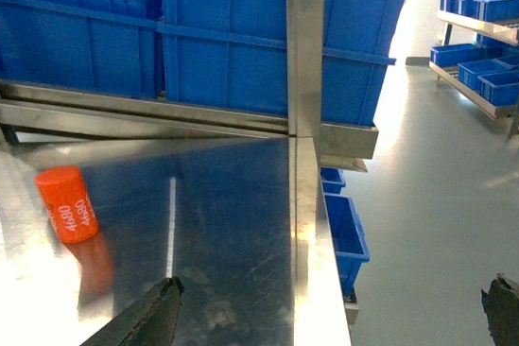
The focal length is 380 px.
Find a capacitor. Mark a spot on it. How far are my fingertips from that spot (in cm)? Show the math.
Where the fingertips would meet: pixel (328, 288), depth: about 10.1 cm
Capacitor: pixel (68, 205), depth: about 43.9 cm
Forward = object depth - fingertip depth = 43.9 - 10.1 = 33.8 cm
Right of the fingertips: about -27.3 cm
Down from the fingertips: about -2.0 cm
Total distance = sqrt(forward^2 + right^2 + down^2) = sqrt(33.8^2 + (-27.3)^2 + (-2.0)^2) = 43.5 cm
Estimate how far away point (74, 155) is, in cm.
68.9
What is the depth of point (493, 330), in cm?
9.4
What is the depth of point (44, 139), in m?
0.779
